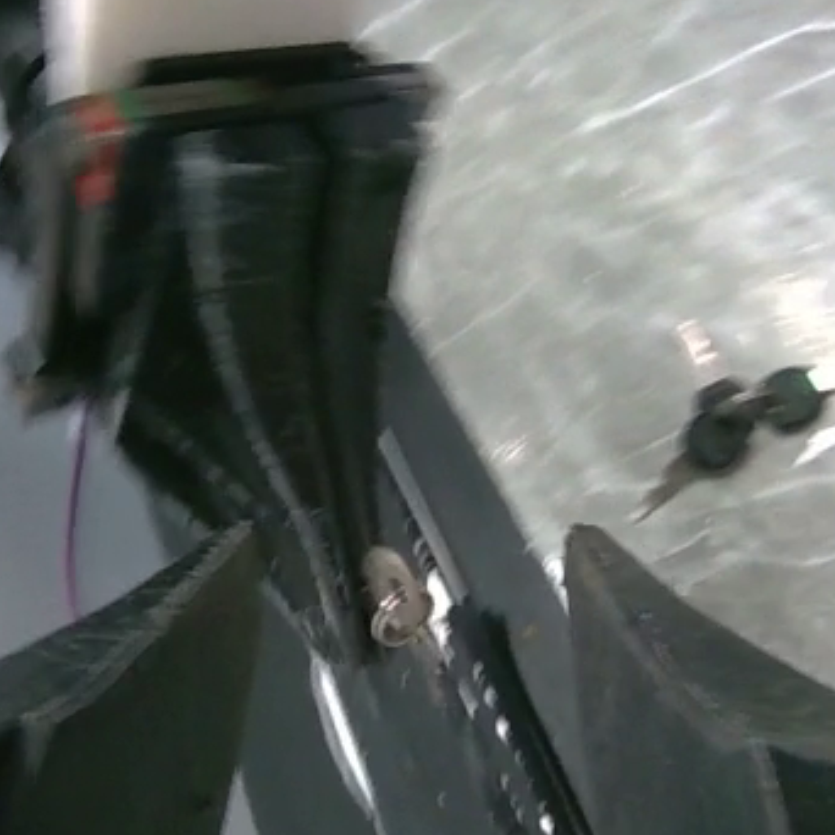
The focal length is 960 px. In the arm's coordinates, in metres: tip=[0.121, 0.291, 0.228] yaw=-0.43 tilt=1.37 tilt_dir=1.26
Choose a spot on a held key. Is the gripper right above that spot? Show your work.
Held key: pixel (399, 596)
Going straight down, the gripper lands at: (762, 733)
Error right in the picture ≈ -0.034 m
Error up in the picture ≈ 0.010 m
Picture right, in the arm's axes = (cos(yaw), sin(yaw)) = (cos(-0.43), sin(-0.43)) = (0.909, -0.417)
Picture up, in the arm's axes = (-sin(yaw), cos(yaw)) = (0.417, 0.909)
Move = error right × picture right + error up × picture up = -0.034 × (0.909, -0.417) + 0.010 × (0.417, 0.909) = (-0.027, 0.023) m
Goal = tip + move = (0.121, 0.291) + (-0.027, 0.023) = (0.094, 0.314) m
Distance to move = √((-0.027)² + 0.023²) = 0.035 m
Lined up (within 0.02 m)? 0.035 ≥ 0.02, so no
